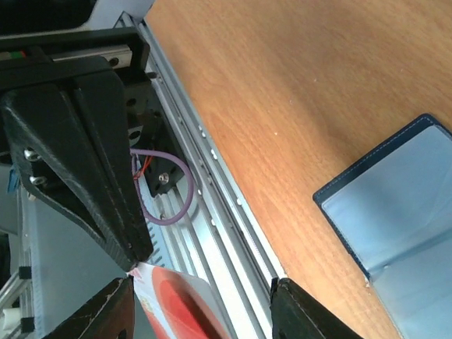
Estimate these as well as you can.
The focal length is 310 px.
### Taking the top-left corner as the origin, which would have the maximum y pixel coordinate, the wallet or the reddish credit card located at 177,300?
the reddish credit card

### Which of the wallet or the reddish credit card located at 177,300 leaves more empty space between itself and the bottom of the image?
the wallet

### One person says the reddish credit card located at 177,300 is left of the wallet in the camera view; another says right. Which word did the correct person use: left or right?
left

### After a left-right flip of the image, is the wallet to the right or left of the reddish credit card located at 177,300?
left

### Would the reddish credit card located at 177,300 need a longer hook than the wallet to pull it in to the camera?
no

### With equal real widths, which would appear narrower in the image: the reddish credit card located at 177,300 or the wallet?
the wallet

